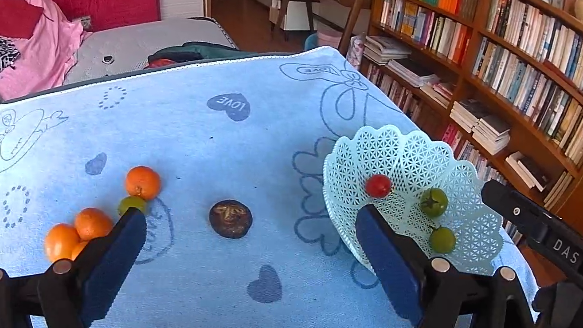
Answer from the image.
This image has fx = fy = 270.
### Is the dark brown fruit @ <230, 218> less than 3 cm in width? Format: JSON
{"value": false}

### In this image, would the green tomato @ <434, 202> be right or left of the dark brown fruit @ <230, 218>? Format: JSON
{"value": "right"}

### To end up at the white lattice basket @ <417, 164>, should the dark brown fruit @ <230, 218> be nudged left or right? Format: JSON
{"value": "right"}

### Toward the dark brown fruit @ <230, 218>: must the small green fruit @ <134, 200> shift left or right in the frame? Format: JSON
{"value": "right"}

